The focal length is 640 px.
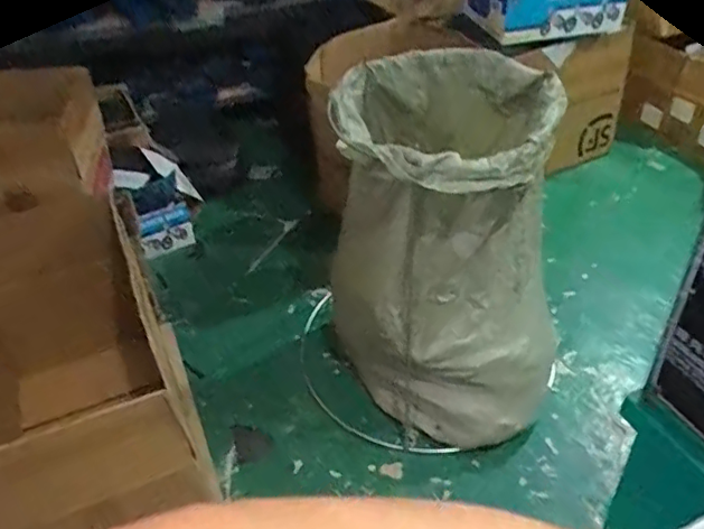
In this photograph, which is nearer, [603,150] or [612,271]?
[612,271]

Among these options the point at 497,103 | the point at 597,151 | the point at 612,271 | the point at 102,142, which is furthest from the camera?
the point at 597,151

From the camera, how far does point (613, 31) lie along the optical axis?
2.301 m

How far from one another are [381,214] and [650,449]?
0.962 m

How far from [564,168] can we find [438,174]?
5.247ft

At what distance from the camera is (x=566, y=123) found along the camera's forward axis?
2.507 m

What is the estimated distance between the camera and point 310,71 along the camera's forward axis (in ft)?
7.001

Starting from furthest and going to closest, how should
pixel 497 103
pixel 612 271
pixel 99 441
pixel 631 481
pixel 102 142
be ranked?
1. pixel 612 271
2. pixel 102 142
3. pixel 497 103
4. pixel 99 441
5. pixel 631 481

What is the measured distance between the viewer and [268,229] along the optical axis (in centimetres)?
232.8

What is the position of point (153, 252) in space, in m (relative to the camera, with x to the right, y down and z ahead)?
(-0.705, -0.042, 2.295)

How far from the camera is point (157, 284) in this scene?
1977 millimetres

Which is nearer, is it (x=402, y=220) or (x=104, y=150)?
(x=402, y=220)

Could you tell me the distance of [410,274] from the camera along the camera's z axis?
1447 millimetres

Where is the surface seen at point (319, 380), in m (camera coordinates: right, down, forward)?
(-0.093, 0.332, 1.846)

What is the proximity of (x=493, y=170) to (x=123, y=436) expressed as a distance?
2.835 feet

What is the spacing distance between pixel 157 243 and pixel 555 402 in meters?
1.479

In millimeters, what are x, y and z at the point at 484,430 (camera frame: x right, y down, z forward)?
(332, 417, 1618)

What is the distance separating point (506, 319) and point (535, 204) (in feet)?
0.944

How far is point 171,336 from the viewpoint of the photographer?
1.982 metres

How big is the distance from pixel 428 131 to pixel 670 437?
127.7 cm

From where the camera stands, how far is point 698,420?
1.561ft

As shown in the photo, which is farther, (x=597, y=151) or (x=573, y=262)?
(x=597, y=151)

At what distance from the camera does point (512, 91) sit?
63.00 inches
